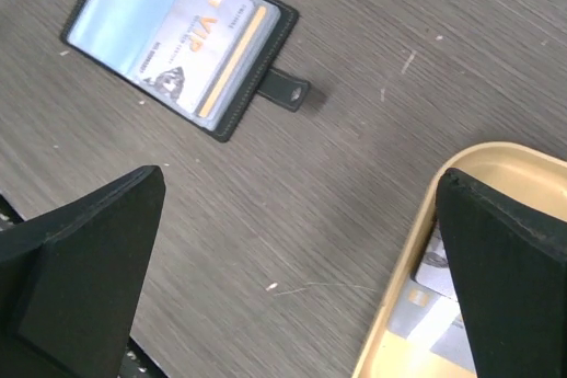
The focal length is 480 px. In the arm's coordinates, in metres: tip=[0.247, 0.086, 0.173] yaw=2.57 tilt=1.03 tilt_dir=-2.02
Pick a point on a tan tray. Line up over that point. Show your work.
Tan tray: pixel (525, 155)
Going straight down, the gripper lands at: (348, 185)
Gap right in the picture ≈ 0.105 m
Gap up in the picture ≈ 0.016 m
Picture right, in the arm's axes = (cos(yaw), sin(yaw)) = (cos(2.57), sin(2.57)) = (-0.841, 0.541)
Picture up, in the arm's axes = (-sin(yaw), cos(yaw)) = (-0.541, -0.841)
Move = gap right × picture right + gap up × picture up = 0.105 × (-0.841, 0.541) + 0.016 × (-0.541, -0.841) = (-0.097, 0.043) m
New position = tip + move = (0.247, 0.086) + (-0.097, 0.043) = (0.150, 0.129) m
Length of the move = √((-0.097)² + 0.043²) = 0.106 m
Lined up to begin with (within 0.02 m)? 0.106 ≥ 0.02, so no
